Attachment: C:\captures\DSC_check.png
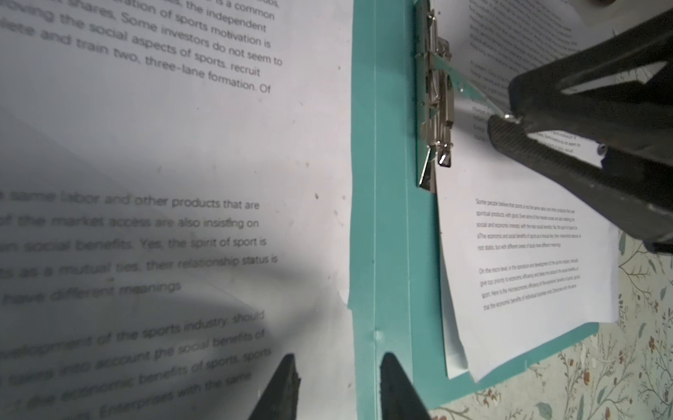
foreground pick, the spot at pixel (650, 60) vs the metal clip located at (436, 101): spot at pixel (650, 60)
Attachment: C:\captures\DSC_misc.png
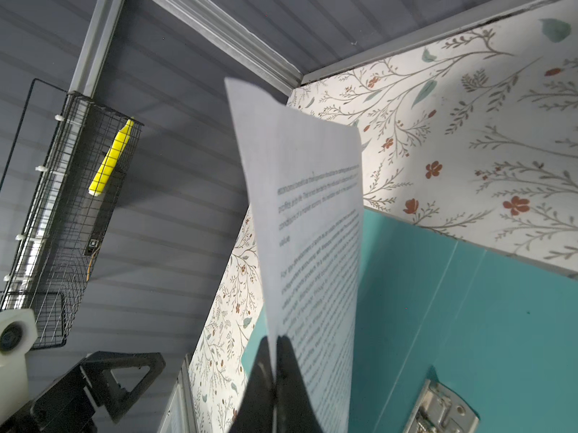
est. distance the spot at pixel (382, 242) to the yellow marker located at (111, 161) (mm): 384
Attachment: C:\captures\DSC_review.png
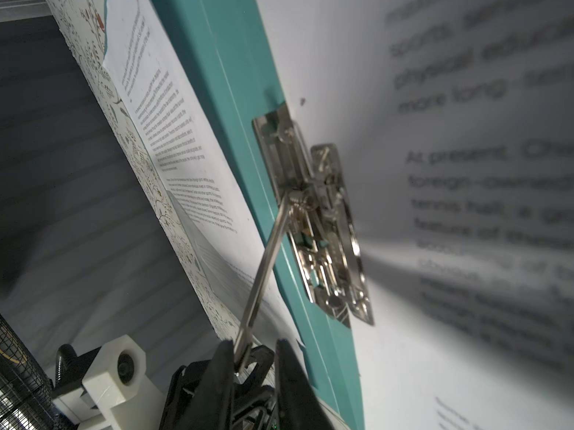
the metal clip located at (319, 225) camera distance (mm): 97
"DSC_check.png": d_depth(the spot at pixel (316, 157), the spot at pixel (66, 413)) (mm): 42
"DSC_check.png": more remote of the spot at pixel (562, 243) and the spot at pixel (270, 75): spot at pixel (562, 243)
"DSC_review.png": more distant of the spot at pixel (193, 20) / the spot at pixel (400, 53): spot at pixel (193, 20)
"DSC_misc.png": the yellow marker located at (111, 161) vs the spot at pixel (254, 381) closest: spot at pixel (254, 381)
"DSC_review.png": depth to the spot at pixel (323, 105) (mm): 73
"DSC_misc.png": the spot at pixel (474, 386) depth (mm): 186
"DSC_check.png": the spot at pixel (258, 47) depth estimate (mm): 109
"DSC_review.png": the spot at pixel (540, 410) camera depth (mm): 71
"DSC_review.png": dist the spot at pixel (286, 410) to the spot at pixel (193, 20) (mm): 135
